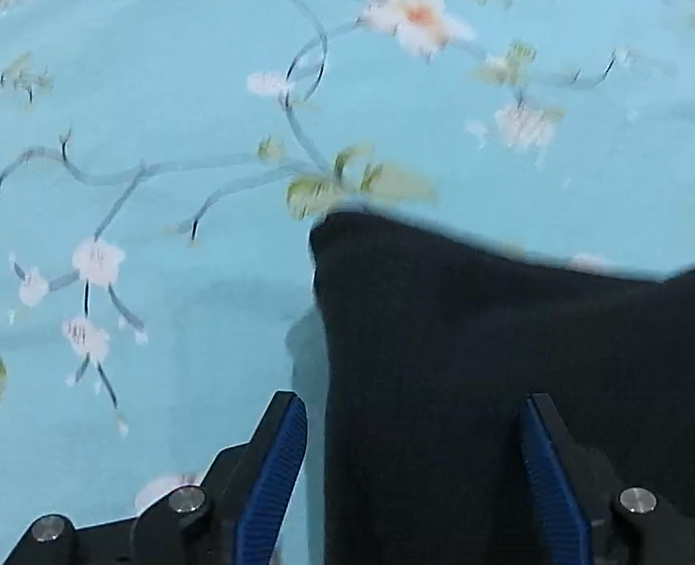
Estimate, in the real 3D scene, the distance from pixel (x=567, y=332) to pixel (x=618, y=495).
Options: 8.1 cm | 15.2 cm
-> 8.1 cm
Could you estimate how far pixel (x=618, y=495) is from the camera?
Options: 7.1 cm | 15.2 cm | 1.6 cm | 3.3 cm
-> 7.1 cm
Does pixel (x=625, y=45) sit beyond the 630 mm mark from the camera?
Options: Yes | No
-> No
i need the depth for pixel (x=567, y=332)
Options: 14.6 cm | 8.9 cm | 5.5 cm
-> 14.6 cm
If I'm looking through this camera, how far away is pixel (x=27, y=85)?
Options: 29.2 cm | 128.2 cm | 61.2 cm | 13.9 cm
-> 29.2 cm
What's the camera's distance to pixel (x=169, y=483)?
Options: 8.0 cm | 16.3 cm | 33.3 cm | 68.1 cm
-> 16.3 cm
